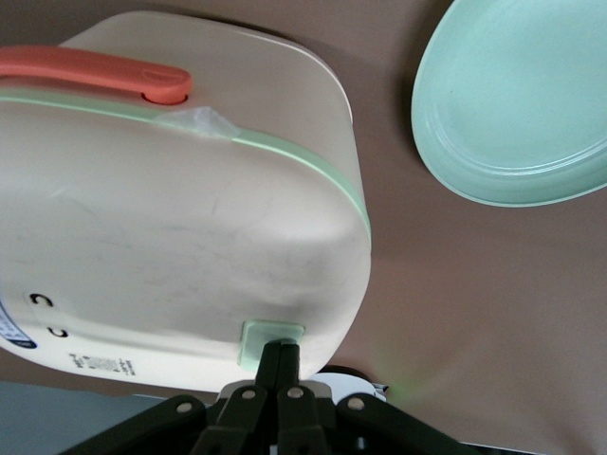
Please give distance of pixel 546,293 from pixel 450,313. Measure in centimeters. Reply in plain English.
Answer: Close to 10.8 centimeters.
Who is nearer to the camera, pixel 136,283 or the pale green button? Reply in plain English. If it isn't there, say "unknown".
Answer: That would be pixel 136,283.
Say the depth of pixel 271,356. Measure in centimeters. Reply in plain English.
Answer: About 13.6 centimeters from the camera.
